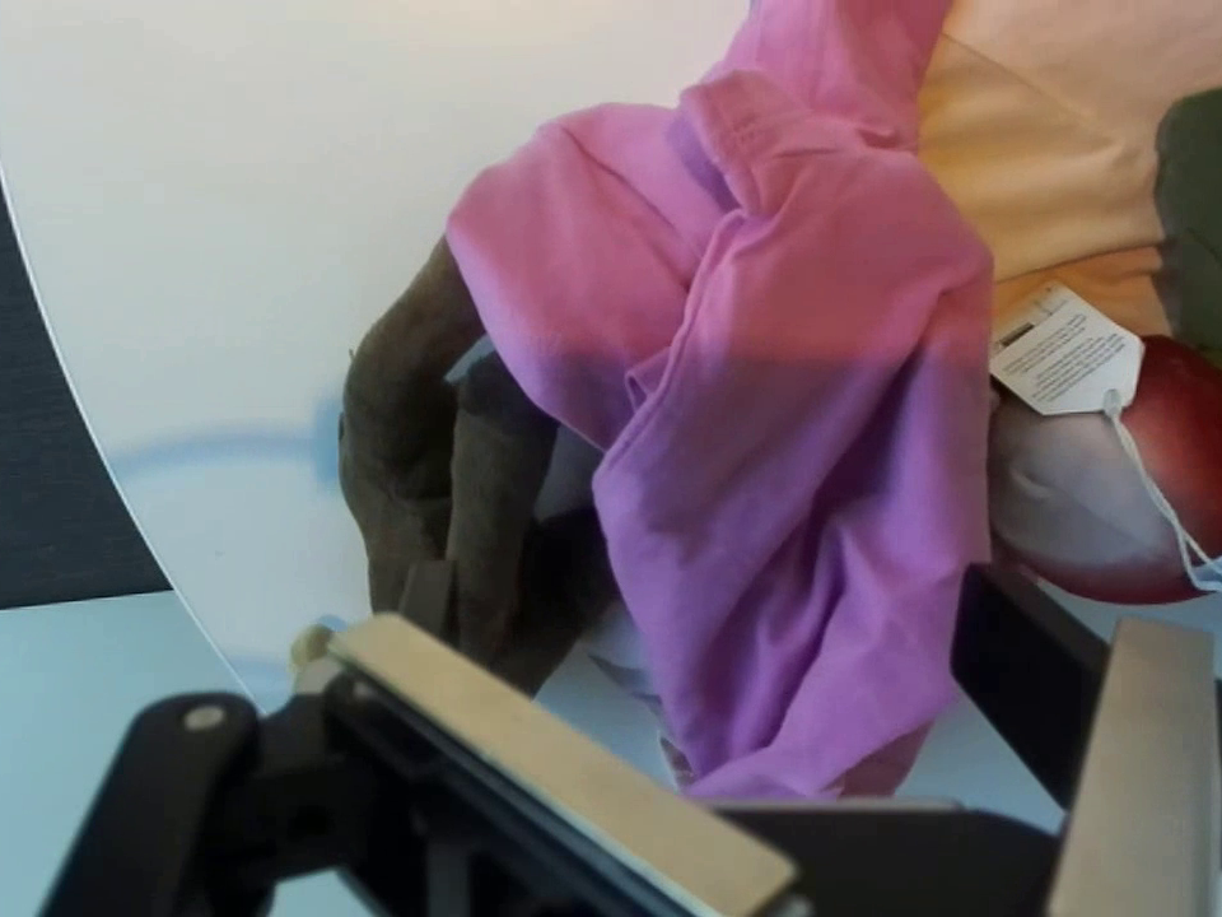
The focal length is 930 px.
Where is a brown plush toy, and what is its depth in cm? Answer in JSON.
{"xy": [396, 433], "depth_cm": 27.0}
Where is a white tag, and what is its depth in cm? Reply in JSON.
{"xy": [1071, 355], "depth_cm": 26.7}
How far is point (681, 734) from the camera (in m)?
0.260
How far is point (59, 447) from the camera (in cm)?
139.7
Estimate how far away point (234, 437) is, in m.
0.322
